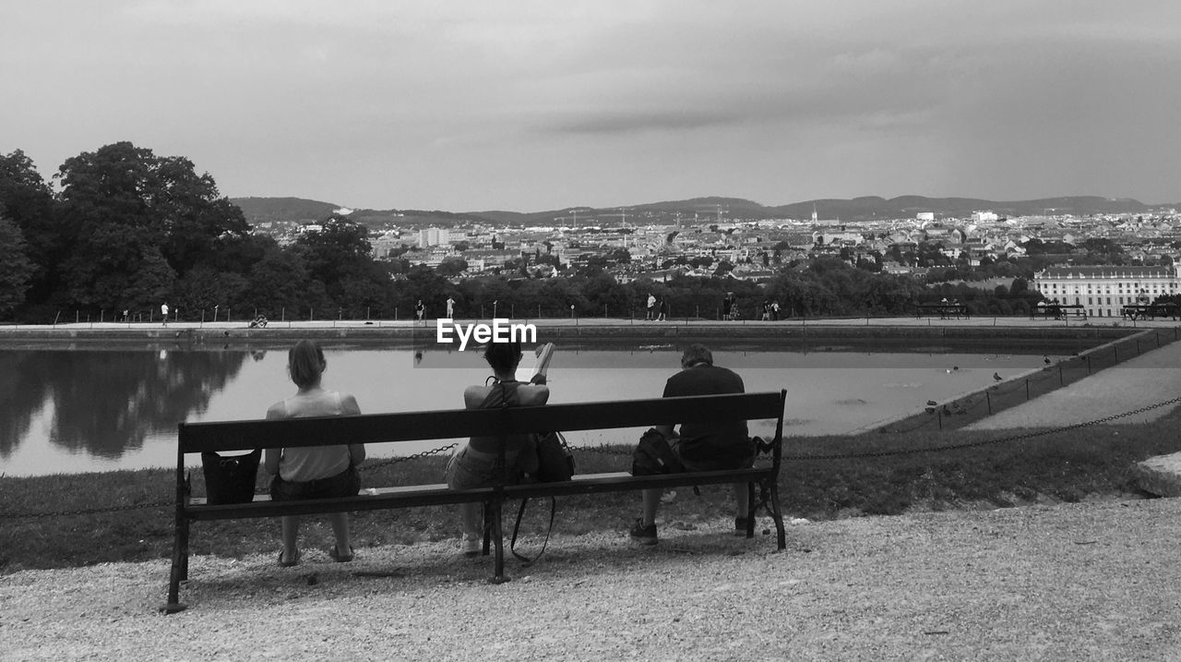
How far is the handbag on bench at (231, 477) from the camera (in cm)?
435.5
